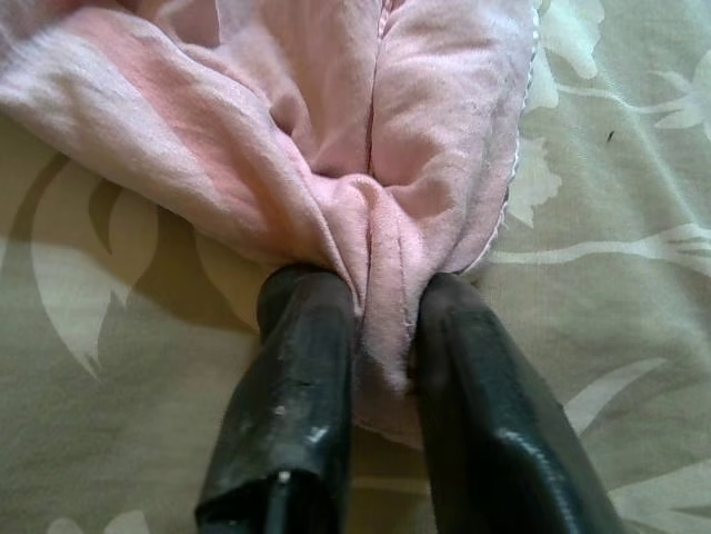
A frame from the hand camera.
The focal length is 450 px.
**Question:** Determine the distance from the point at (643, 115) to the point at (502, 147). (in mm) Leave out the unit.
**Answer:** 63

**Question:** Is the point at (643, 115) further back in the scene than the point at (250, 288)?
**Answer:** yes

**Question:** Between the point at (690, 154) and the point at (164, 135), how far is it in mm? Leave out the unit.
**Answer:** 157

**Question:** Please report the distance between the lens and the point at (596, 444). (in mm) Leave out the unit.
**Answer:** 114

